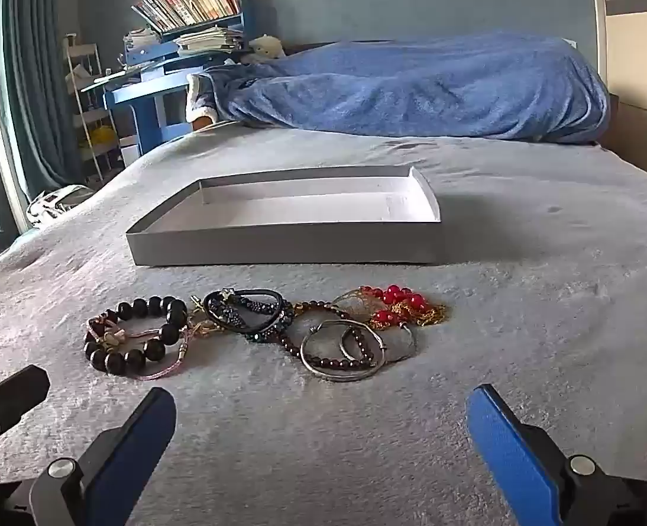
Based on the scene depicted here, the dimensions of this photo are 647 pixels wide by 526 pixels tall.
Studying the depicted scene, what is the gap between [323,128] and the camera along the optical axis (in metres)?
1.083

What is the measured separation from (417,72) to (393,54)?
0.167m

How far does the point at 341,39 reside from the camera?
1.646 metres

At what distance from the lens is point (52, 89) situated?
1526 mm

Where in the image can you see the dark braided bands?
(252, 312)

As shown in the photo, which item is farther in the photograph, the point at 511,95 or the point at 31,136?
the point at 31,136

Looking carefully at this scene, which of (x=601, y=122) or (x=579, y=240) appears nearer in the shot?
(x=579, y=240)

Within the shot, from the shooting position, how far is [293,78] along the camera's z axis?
114.5 centimetres

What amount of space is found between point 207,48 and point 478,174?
1.258m

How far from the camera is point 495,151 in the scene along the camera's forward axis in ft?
2.425

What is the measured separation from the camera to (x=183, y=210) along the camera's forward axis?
438mm

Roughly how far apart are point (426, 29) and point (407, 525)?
199.9 cm

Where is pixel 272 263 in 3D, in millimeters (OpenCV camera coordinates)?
(-44, 0, 318)

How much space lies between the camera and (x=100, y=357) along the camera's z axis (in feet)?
0.669

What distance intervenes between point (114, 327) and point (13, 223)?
218.1cm

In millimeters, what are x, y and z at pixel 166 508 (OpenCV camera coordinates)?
(-68, 104, 119)

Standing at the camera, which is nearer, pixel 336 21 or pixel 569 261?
pixel 569 261

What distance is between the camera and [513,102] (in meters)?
0.880
